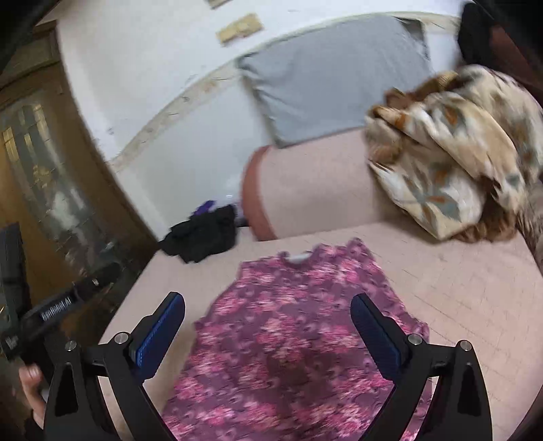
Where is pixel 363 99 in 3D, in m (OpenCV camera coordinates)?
(0.287, -0.396, 0.477)

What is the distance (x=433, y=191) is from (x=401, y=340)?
16.27 inches

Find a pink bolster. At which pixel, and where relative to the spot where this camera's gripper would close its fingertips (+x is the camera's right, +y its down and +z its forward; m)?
(305, 183), offset (0.105, -0.172, 0.433)

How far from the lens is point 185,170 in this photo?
939 mm

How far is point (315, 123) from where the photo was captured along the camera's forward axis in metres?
0.565

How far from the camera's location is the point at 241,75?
617 mm

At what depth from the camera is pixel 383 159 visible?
1.384 feet

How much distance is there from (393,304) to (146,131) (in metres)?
1.195

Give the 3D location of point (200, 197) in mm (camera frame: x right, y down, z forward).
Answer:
(-350, -177, 1019)

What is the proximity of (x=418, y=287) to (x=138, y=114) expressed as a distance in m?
1.278

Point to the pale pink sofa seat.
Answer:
(458, 288)

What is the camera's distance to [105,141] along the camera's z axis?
0.863m

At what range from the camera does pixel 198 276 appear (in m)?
0.631

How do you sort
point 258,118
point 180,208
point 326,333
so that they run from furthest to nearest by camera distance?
point 180,208 → point 258,118 → point 326,333

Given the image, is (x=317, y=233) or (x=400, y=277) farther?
(x=317, y=233)

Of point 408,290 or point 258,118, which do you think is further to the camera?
point 258,118

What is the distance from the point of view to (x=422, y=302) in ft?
0.917

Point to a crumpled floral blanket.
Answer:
(451, 152)

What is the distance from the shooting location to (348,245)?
443mm

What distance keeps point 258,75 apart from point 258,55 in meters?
0.084
